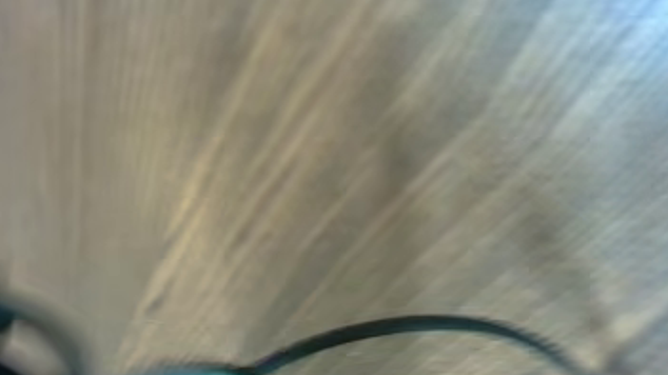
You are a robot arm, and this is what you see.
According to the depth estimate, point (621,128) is 16.1 centimetres from the camera.
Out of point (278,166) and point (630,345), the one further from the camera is point (278,166).
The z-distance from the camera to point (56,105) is 37.6 centimetres.
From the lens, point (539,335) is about 19.8 centimetres away.
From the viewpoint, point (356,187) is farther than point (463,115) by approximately 4.0 centimetres.
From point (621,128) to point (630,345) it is 6.5 centimetres.
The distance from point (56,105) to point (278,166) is 19.0 centimetres.
